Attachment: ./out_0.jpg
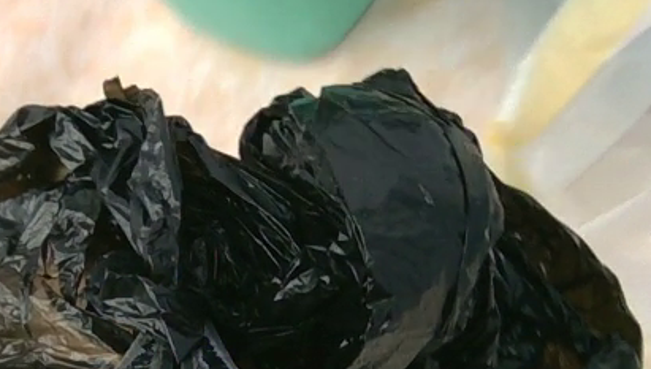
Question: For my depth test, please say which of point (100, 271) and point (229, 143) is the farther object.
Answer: point (229, 143)

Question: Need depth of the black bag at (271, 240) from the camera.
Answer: 13.7 cm

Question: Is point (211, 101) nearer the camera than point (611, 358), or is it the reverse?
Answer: point (611, 358)

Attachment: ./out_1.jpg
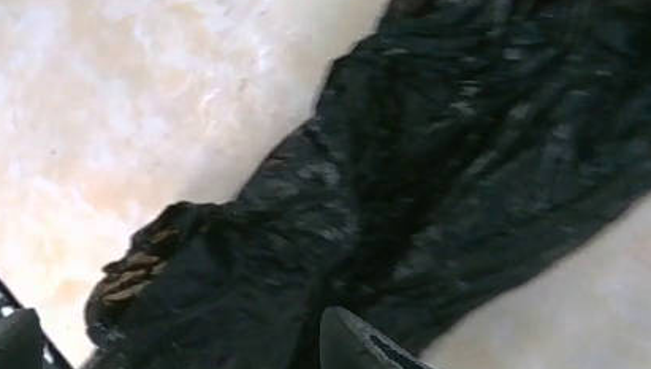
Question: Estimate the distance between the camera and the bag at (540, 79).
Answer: 22.8 cm

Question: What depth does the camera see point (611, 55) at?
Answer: 22.6 cm

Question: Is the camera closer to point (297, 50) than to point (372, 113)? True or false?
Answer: false

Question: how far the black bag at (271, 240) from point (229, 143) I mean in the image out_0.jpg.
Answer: 39.2 cm

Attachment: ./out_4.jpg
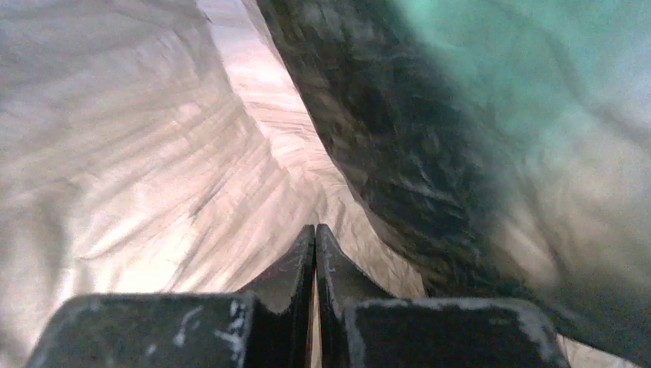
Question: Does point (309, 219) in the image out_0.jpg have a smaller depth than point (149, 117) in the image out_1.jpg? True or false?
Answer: true

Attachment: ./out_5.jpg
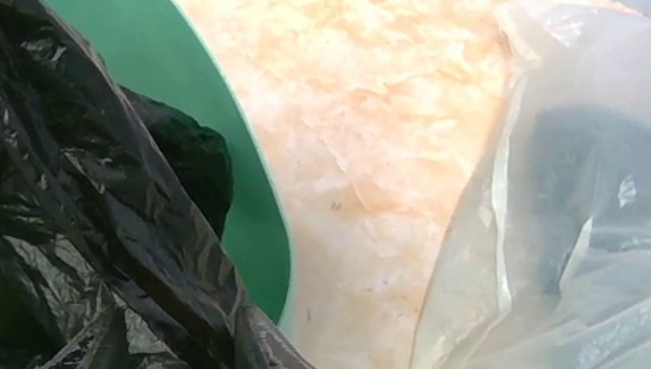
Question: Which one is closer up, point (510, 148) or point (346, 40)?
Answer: point (510, 148)

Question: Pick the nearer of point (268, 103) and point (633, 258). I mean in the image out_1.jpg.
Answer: point (633, 258)

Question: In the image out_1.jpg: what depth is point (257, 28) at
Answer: 31.5 cm

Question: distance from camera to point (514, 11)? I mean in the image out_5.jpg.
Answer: 51.5 cm

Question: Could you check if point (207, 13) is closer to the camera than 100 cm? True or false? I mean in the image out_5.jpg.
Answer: true

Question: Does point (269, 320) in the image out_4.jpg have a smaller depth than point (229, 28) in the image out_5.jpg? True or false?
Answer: true

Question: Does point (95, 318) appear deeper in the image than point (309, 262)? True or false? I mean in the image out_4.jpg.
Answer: false

